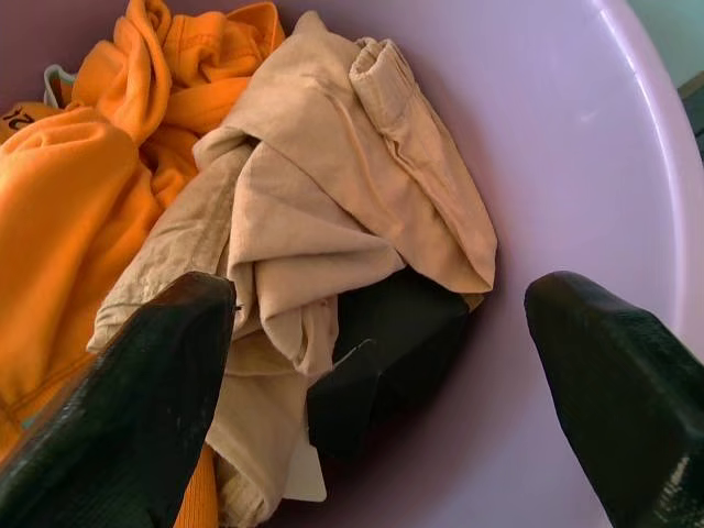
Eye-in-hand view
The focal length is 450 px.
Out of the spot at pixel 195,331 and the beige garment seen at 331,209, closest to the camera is the spot at pixel 195,331.
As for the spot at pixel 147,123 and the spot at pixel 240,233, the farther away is the spot at pixel 147,123.
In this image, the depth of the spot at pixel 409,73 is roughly 21.7 centimeters.
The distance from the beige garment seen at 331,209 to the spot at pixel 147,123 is 8.6 centimeters.
